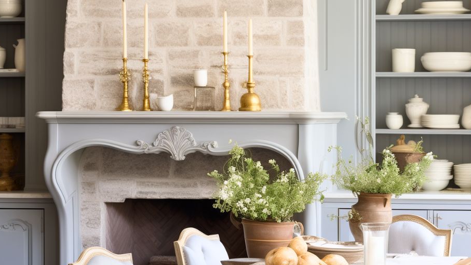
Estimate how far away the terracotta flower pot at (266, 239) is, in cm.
342.4
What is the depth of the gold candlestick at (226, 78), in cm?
577.3
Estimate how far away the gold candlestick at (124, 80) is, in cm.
585.5
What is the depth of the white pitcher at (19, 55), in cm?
652.3
